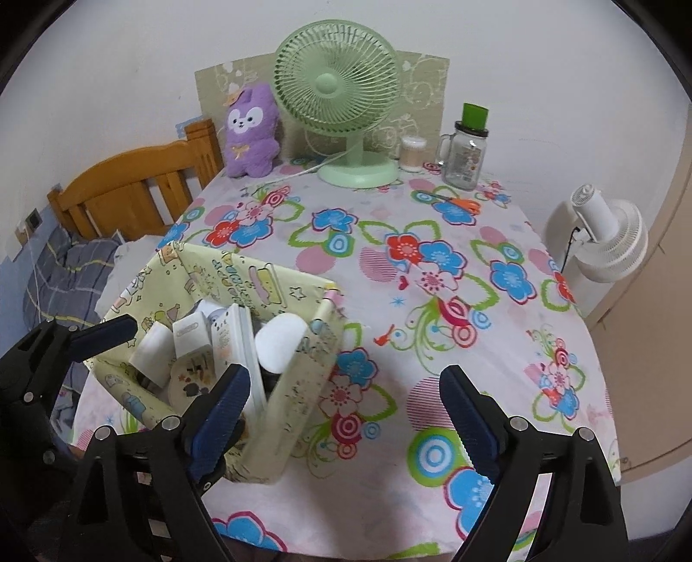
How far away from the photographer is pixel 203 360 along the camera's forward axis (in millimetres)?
234

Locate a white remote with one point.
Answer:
(235, 346)

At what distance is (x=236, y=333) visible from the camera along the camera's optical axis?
0.212 m

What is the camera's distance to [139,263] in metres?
0.461

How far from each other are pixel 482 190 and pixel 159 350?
639 mm

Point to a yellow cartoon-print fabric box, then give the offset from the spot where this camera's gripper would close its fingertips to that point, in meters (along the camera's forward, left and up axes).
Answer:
(299, 415), offset (0.047, 0.033, -0.049)

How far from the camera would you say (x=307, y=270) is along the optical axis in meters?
0.341

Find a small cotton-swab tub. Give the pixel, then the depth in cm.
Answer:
[411, 154], 51.4 cm

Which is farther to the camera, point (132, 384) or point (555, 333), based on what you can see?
point (555, 333)

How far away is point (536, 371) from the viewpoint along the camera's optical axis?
0.240 m

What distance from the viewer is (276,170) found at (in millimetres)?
556

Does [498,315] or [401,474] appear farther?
[498,315]

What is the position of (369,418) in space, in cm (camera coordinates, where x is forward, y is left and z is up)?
(22.5, -2.3, -11.1)

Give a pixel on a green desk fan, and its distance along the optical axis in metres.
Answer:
(338, 90), 0.312 metres

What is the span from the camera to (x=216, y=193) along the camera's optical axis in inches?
19.69

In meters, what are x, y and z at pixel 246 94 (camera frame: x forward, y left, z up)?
(0.445, 0.219, 0.455)

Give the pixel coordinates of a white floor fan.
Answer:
[605,234]

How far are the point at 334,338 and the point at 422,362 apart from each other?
105 mm

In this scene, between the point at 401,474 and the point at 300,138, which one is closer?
the point at 401,474

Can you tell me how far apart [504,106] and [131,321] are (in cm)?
77.8

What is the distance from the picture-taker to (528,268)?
34.7 cm

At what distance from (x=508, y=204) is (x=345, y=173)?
0.358 metres

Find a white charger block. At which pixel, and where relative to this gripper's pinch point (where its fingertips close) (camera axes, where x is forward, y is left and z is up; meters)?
(188, 334), offset (0.100, 0.154, -0.001)
